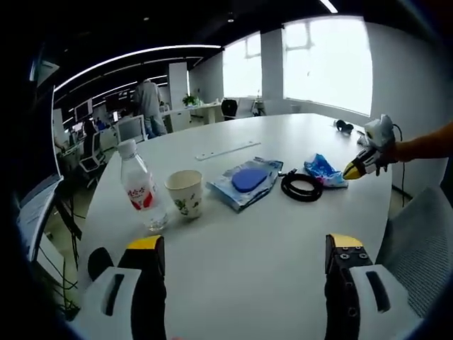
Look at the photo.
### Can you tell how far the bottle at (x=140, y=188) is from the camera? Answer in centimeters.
~20 centimeters

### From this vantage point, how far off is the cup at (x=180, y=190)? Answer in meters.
~0.24 meters

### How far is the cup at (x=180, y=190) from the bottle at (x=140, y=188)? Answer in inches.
~3 inches

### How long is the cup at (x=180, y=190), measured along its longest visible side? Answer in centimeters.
~9 centimeters

